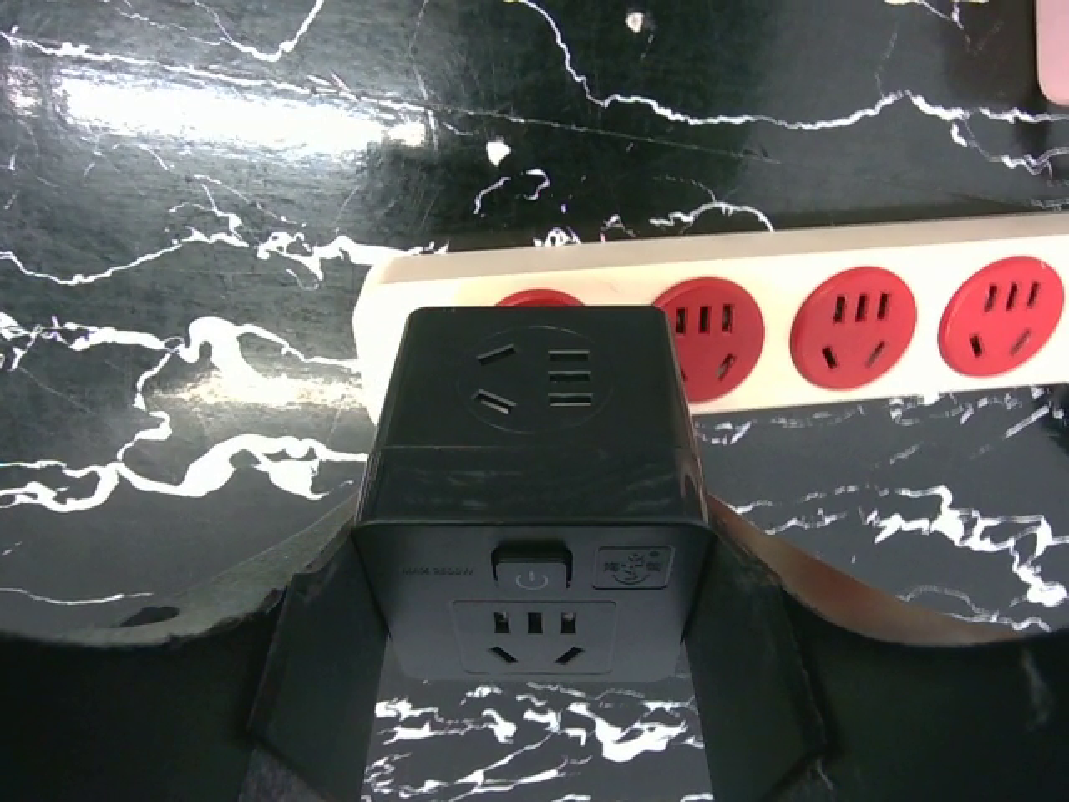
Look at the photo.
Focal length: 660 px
1. If this camera image were flipped horizontally twice, which side of the plug would the white power strip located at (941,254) be on: right or left?
right
2. With pixel x growing to the right, is the x of the plug minus the x of the white power strip positive or negative?
negative
3. To drag a selection box from the center of the white power strip to the center of the plug in top-origin pixel coordinates, would the y displacement be positive or negative?
positive
4. Suppose the white power strip were placed in the plug's spot. Would it appear smaller in the camera image than it does now?
no
